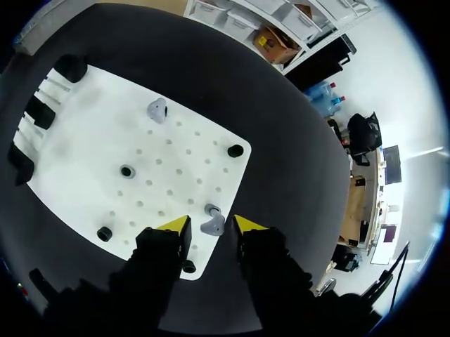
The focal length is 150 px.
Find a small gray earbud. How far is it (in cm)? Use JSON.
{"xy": [210, 223], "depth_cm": 10.1}
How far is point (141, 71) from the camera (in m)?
0.129
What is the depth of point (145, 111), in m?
0.121
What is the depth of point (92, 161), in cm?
9.7
